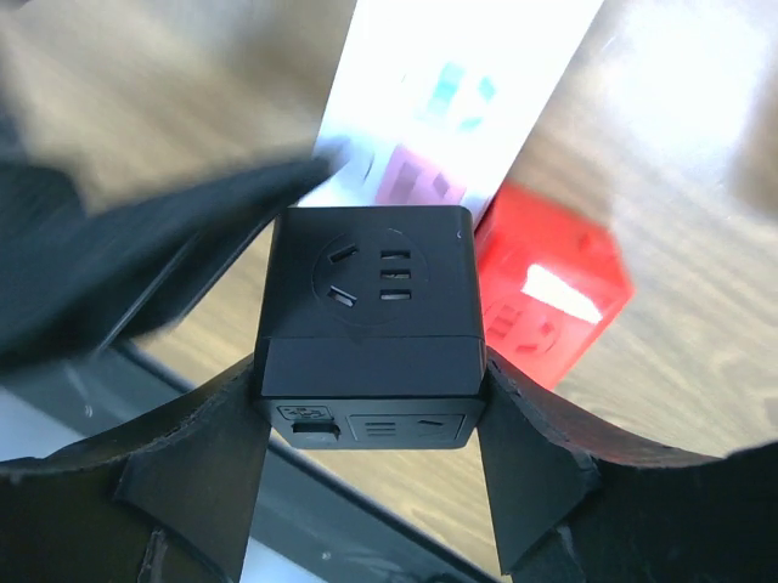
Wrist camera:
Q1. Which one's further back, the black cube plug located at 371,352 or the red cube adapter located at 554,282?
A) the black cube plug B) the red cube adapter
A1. B) the red cube adapter

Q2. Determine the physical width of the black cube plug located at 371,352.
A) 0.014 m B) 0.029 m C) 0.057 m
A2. C) 0.057 m

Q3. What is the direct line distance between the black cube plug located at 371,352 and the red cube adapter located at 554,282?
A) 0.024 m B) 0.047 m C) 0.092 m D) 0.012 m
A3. C) 0.092 m

